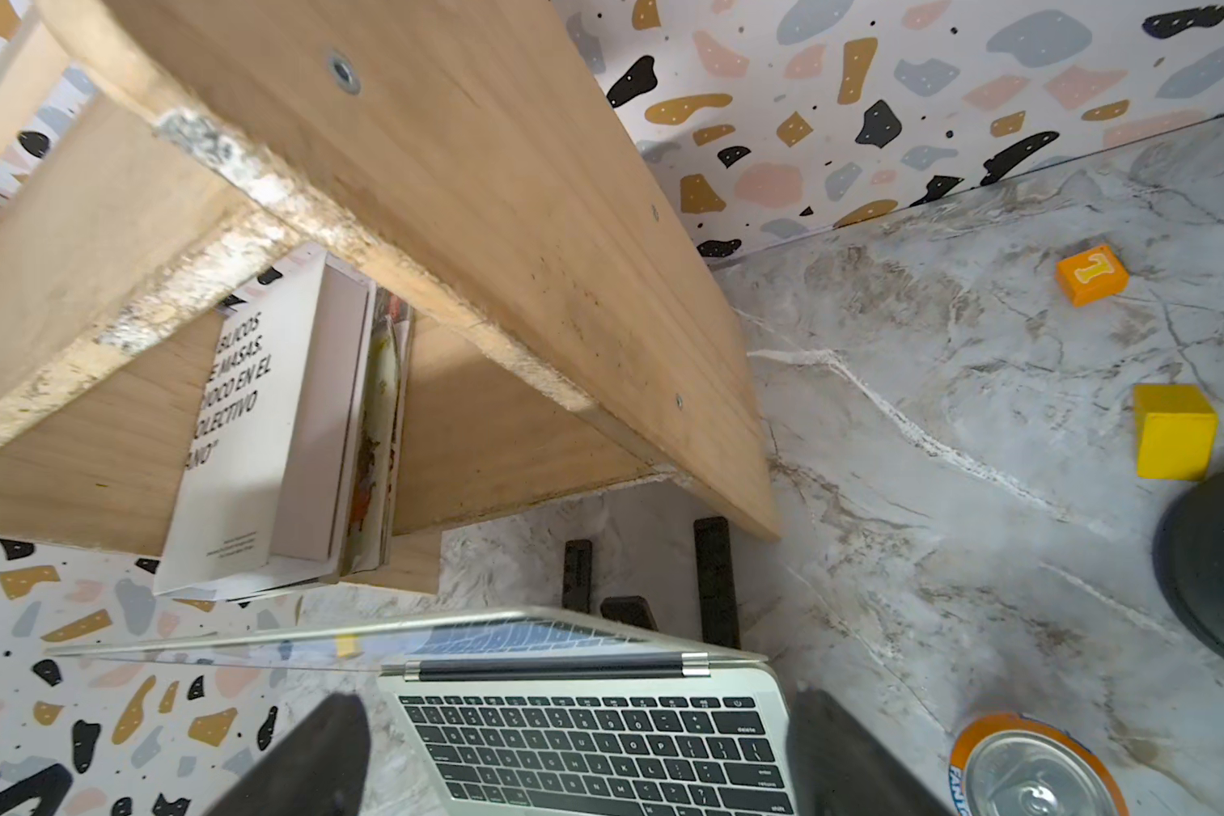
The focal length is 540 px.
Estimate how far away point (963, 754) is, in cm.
26.7
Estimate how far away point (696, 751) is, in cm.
33.1
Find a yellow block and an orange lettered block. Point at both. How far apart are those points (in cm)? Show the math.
Yellow block: at (1176, 417), depth ≈ 32.3 cm
Orange lettered block: at (1090, 276), depth ≈ 37.7 cm
Difference across the image ≈ 9.1 cm
Depth difference = 37.7 − 32.3 = 5.4 cm
Straight-line distance = √(difference across the image² + depth difference²) = √(9.1² + 5.4²) = 10.6 cm
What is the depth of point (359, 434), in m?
0.402
